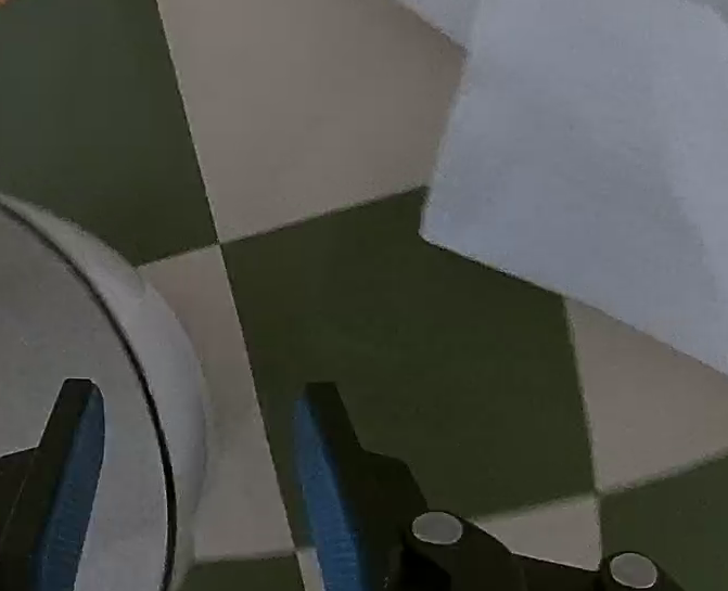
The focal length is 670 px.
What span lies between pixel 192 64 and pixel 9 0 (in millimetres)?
61

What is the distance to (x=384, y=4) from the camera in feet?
0.452

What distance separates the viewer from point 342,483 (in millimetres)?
91

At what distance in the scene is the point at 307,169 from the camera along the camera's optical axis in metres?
0.145

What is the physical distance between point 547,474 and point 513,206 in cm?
6.1

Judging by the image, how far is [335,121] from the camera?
0.143m

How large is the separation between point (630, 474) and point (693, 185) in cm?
6.4

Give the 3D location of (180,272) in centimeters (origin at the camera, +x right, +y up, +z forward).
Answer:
(-4.3, 0.5, 15.2)

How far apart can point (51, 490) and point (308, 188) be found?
88 millimetres

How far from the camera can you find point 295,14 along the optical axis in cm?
14.2

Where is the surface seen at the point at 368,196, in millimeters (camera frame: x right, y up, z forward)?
(1, 21, 144)

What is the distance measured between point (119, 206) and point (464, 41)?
3.50 inches

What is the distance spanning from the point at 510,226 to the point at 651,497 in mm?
73

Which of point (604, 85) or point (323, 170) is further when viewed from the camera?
point (323, 170)

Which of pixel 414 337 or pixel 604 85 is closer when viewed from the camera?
pixel 604 85

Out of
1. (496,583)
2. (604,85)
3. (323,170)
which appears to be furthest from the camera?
(323,170)

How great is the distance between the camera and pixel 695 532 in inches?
5.58

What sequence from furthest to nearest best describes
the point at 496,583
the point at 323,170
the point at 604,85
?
the point at 323,170, the point at 604,85, the point at 496,583

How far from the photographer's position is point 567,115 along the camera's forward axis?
0.123 metres

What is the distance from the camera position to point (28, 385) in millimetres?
151

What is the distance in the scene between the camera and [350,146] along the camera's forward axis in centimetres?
14.3

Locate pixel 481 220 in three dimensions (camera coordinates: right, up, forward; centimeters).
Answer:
(2.4, 1.4, 13.2)

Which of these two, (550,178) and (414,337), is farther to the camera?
(414,337)
